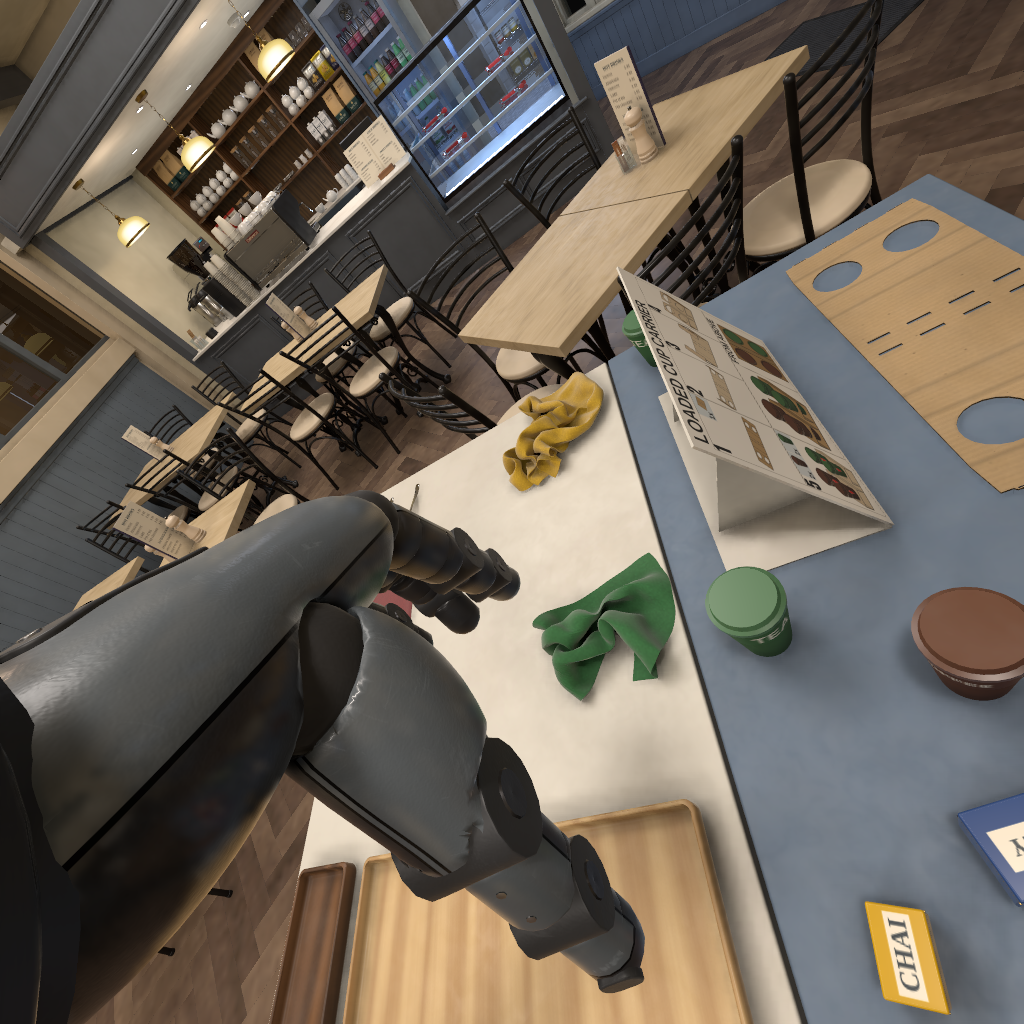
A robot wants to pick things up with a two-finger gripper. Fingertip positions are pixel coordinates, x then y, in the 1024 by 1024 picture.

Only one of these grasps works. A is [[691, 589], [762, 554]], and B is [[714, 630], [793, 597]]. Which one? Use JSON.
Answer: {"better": "B", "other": "slips"}

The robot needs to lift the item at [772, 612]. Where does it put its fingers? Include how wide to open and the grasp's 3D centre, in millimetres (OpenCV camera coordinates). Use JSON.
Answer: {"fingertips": [[714, 628], [789, 590]], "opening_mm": 90, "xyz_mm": [266, 109, 565]}

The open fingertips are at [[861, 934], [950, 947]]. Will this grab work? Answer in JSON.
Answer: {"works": true}

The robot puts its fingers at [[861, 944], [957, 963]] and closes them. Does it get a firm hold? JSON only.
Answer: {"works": true}

